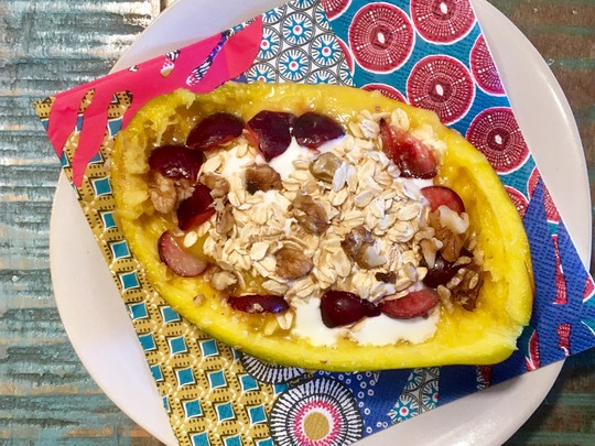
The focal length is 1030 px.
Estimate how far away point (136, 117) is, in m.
0.417
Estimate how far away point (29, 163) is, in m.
0.486
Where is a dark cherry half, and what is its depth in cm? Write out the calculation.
Location: (408, 152)
Edge pixels: (380, 127), (433, 176)
Apparent size = sqrt((433 - 380)**2 + (176 - 127)**2) = 72 px
True size ~ 2.9 cm
Depth = focal length * true size / apparent size = 1030 * 2.9 / 72 = 41.5 cm
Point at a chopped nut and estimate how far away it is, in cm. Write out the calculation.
Location: (162, 193)
Edge pixels: (155, 172), (168, 213)
Apparent size = sqrt((168 - 155)**2 + (213 - 172)**2) = 43 px
True size ~ 1.7 cm
Depth = focal length * true size / apparent size = 1030 * 1.7 / 43 = 40.7 cm
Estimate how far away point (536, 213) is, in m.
0.429
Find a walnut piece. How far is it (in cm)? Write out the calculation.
Location: (363, 248)
Edge pixels: (349, 232), (377, 265)
Apparent size = sqrt((377 - 349)**2 + (265 - 232)**2) = 43 px
True size ~ 1.7 cm
Depth = focal length * true size / apparent size = 1030 * 1.7 / 43 = 40.7 cm
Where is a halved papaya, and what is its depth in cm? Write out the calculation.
Location: (263, 327)
Edge pixels: (115, 165), (531, 301)
Apparent size = sqrt((531 - 115)**2 + (301 - 165)**2) = 438 px
True size ~ 17.7 cm
Depth = focal length * true size / apparent size = 1030 * 17.7 / 438 = 41.6 cm
